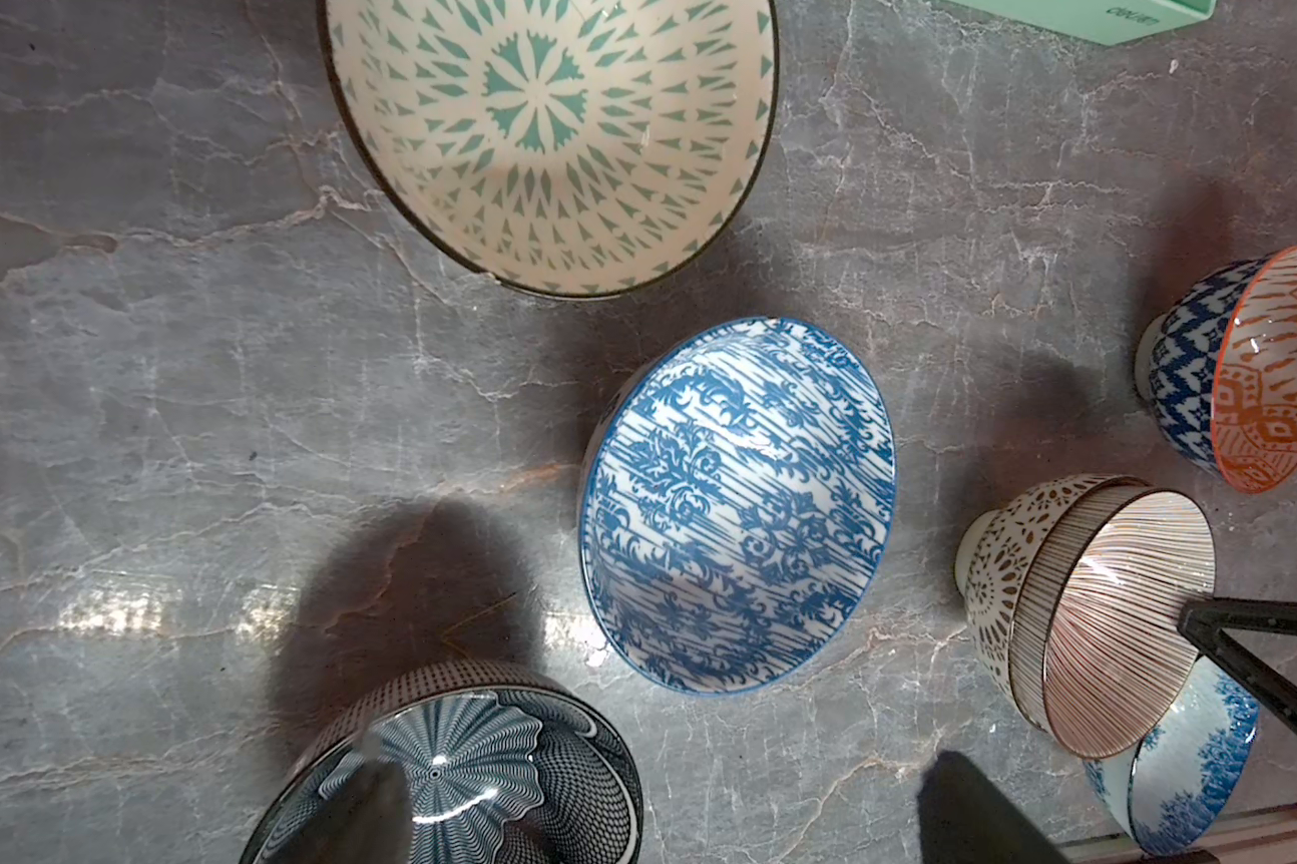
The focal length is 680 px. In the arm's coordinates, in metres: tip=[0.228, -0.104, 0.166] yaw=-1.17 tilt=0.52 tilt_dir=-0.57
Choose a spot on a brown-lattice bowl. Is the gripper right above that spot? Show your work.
Brown-lattice bowl: at (993, 568)
Where the gripper would land: (468, 483)
Gap right in the image ≈ 0.210 m
Gap up in the image ≈ -0.051 m
Image right, in the arm's axes = (cos(yaw), sin(yaw)) = (cos(-1.17), sin(-1.17)) = (0.390, -0.921)
Image up, in the arm's axes = (-sin(yaw), cos(yaw)) = (0.921, 0.390)
Move = gap right × image right + gap up × image up = 0.210 × (0.390, -0.921) + (-0.051) × (0.921, 0.390) = (0.035, -0.213) m
New position = tip + move = (0.228, -0.104) + (0.035, -0.213) = (0.263, -0.317) m
Length of the move = √(0.035² + (-0.213)²) = 0.216 m
Lined up (within 0.02 m)? 0.216 ≥ 0.02, so no
